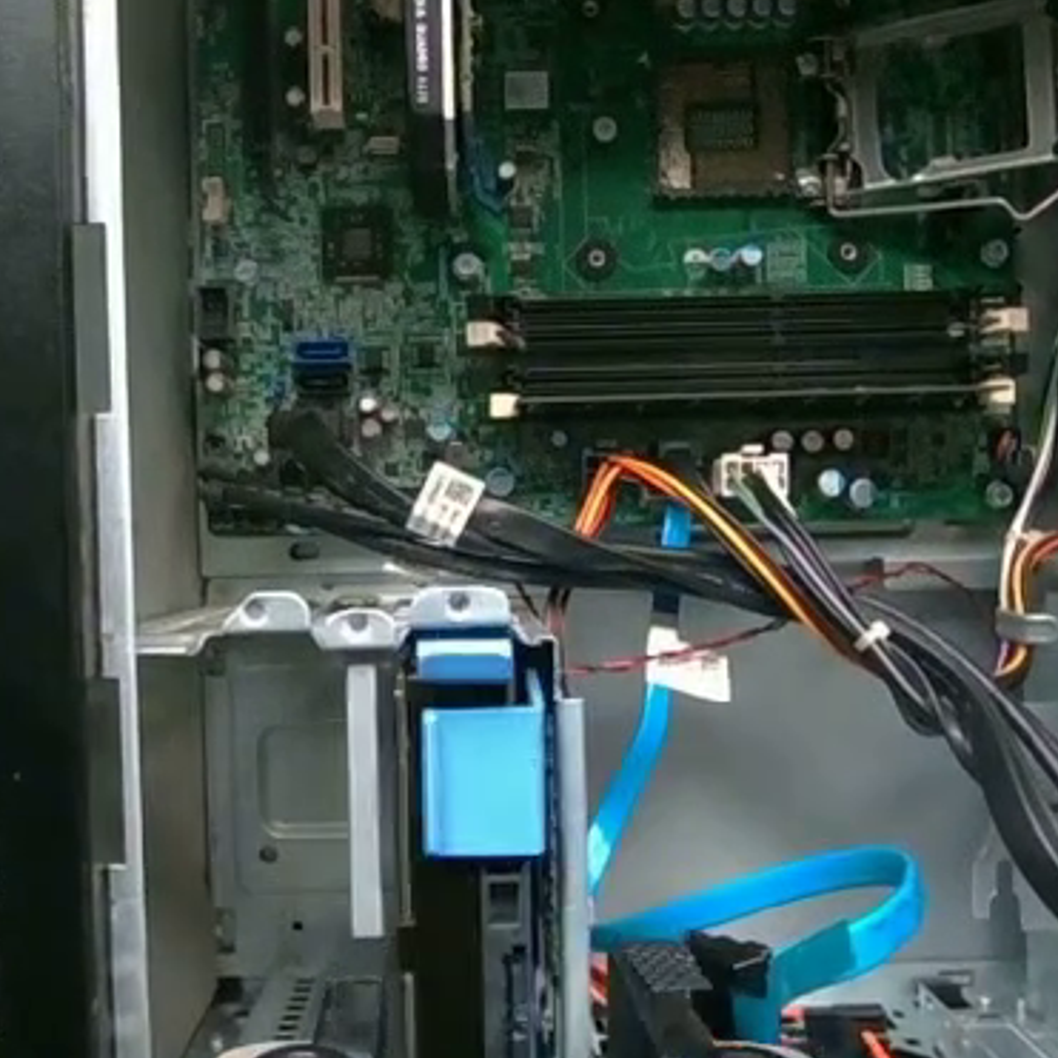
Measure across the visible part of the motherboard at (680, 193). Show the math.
Physical span ≈ 24.2 cm
Opposite edges: (198, 193), (1050, 193)
Span in the image = 1050 - 198 = 852 px
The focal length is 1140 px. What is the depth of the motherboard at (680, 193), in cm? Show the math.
Depth = focal length * physical span / span in the image = 1140 * 24.2 / 852 = 32.4 cm
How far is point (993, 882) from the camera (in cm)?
29.5
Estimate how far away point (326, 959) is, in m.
0.356
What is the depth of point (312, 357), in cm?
33.3
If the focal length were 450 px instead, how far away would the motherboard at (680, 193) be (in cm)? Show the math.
Depth = focal length * physical span / span in the image = 450 * 24.2 / 852 = 12.8 cm
